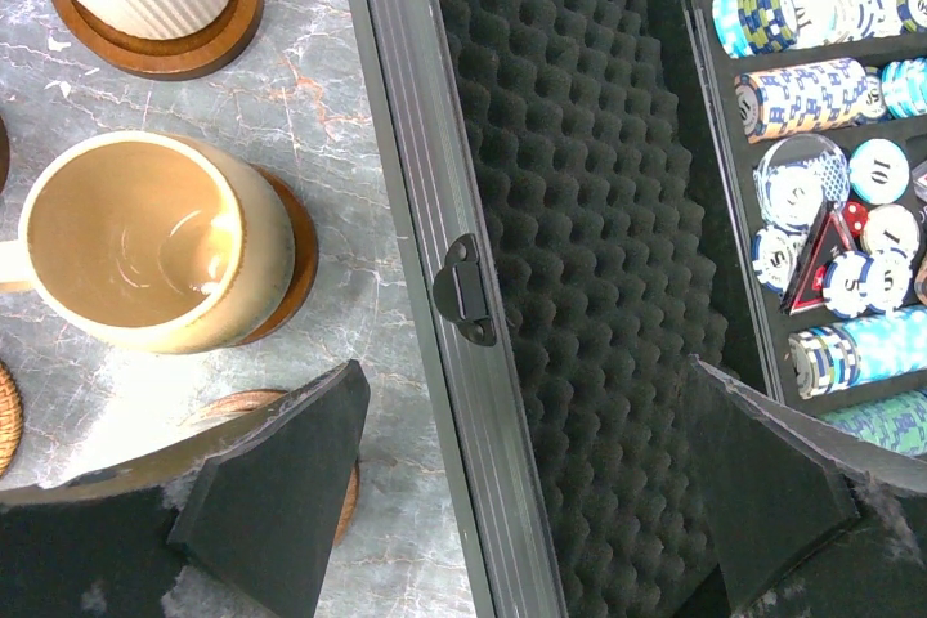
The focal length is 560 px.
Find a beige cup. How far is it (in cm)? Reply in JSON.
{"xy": [152, 238], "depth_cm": 28.4}
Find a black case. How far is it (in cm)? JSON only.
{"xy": [590, 258], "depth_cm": 24.2}
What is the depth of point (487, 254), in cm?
16.5
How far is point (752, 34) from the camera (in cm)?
32.2
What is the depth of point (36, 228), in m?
0.22
